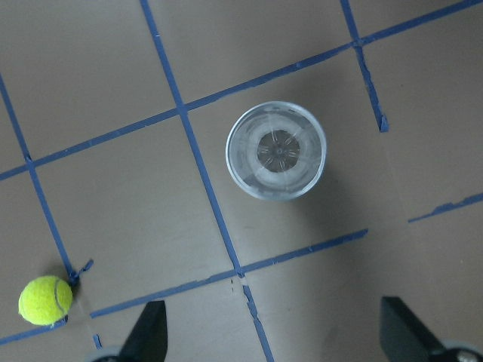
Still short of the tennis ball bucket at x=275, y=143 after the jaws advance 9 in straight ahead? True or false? true
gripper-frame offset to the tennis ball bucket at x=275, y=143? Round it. Move 3 cm to the right, 8 cm up and 32 cm forward.
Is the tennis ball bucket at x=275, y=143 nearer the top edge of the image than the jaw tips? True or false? True.
